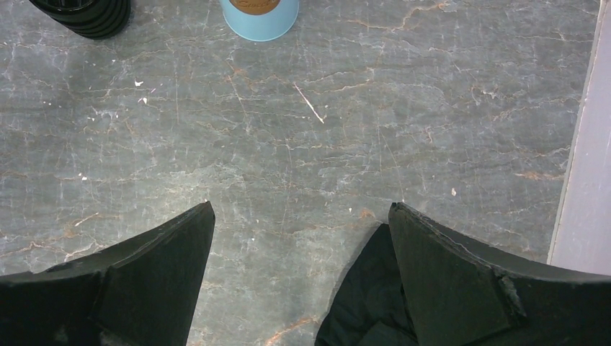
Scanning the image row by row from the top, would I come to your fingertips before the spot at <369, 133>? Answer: no
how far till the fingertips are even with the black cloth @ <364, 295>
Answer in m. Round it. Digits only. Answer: 0.04
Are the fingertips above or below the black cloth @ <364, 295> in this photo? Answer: above
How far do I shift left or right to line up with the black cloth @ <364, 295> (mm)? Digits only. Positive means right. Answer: +71
